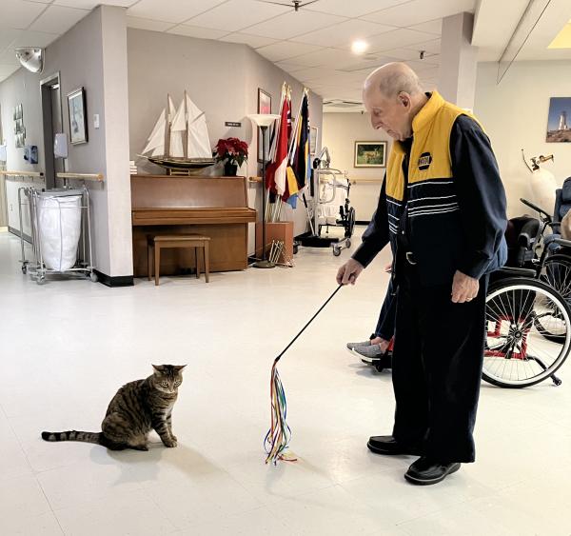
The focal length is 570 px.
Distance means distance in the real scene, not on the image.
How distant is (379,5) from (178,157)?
2.59 metres

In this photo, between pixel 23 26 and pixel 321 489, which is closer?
pixel 321 489

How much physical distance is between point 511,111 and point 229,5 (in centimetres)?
348

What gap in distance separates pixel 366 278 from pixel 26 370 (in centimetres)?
393

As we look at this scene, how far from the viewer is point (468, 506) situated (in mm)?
1925

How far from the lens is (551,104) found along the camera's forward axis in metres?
6.53

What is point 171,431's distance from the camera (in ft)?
7.72

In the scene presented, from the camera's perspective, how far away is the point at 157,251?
550 cm

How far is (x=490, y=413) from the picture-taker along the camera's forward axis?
2695 mm

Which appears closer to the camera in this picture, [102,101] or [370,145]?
[102,101]

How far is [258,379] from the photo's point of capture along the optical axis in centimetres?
306

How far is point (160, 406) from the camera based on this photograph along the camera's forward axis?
7.20ft

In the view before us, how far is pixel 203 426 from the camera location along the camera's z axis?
249 cm

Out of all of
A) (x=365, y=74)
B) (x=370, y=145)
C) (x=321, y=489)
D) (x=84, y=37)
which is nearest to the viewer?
(x=321, y=489)

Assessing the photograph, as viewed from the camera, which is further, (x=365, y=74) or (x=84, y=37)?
(x=365, y=74)

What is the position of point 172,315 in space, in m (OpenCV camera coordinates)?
(-0.87, 0.37, 4.39)

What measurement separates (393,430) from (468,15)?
4599mm

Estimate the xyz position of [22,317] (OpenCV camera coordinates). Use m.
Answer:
(-1.99, 0.38, 4.30)

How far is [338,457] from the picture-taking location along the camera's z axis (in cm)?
224

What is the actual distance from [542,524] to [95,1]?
5.33 metres

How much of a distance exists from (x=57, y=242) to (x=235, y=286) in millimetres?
1845

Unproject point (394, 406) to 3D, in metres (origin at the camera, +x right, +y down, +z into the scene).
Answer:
(0.53, 0.67, 2.76)

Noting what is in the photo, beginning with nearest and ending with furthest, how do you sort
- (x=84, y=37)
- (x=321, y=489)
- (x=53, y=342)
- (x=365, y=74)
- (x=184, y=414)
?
(x=321, y=489)
(x=184, y=414)
(x=53, y=342)
(x=84, y=37)
(x=365, y=74)
